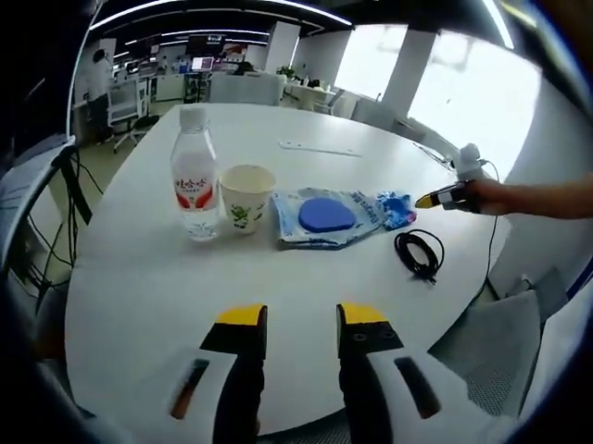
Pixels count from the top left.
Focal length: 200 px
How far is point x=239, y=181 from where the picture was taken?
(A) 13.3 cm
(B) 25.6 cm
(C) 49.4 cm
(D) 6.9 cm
B
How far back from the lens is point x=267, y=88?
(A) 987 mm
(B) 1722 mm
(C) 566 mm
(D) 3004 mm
A
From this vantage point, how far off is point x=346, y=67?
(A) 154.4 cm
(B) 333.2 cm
B
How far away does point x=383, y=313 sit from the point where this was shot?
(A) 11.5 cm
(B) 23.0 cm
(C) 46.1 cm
B
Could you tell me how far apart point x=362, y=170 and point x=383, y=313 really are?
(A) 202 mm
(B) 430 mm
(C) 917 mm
B
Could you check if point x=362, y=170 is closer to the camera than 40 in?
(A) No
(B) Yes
B
